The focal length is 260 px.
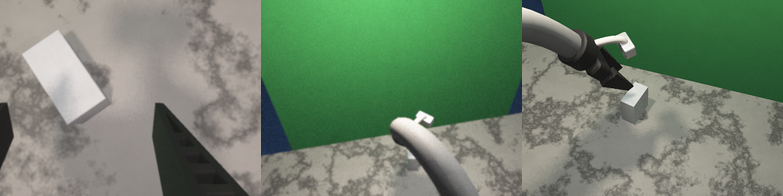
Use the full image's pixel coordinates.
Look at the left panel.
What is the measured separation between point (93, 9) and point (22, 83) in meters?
0.119

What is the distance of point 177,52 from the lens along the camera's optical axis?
292 mm

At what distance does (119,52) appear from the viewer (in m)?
0.291

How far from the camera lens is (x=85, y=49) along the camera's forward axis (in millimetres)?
291

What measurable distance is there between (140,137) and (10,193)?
5.95 inches

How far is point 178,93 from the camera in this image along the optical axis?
288 mm

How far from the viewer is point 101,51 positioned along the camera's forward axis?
0.956 ft

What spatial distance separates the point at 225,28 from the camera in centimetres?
29.5

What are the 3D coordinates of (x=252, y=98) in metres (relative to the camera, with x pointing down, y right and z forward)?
(-0.001, 0.130, 0.289)

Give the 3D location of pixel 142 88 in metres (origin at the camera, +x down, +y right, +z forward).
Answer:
(-0.011, 0.013, 0.288)

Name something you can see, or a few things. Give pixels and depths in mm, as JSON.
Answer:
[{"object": "box", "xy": [66, 79], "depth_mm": 212}]

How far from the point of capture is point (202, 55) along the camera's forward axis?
29.2 cm

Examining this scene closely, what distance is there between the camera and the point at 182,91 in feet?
0.946
